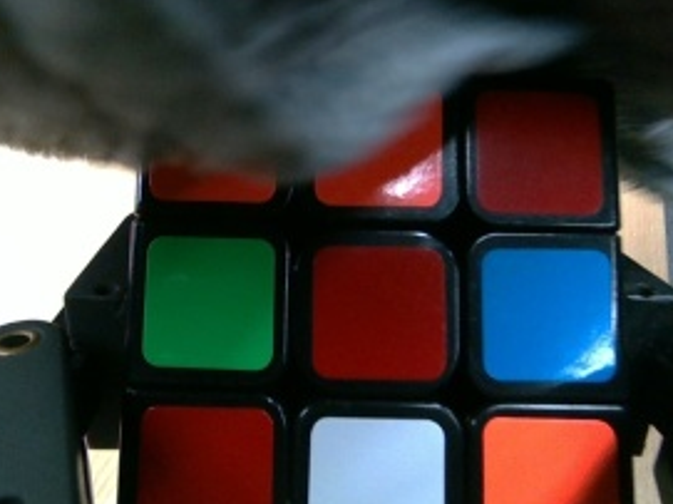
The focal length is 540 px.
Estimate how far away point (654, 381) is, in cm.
7.2
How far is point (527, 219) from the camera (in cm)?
7.2
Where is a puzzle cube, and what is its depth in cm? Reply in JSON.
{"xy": [381, 311], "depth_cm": 7.0}
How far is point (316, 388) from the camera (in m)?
0.069
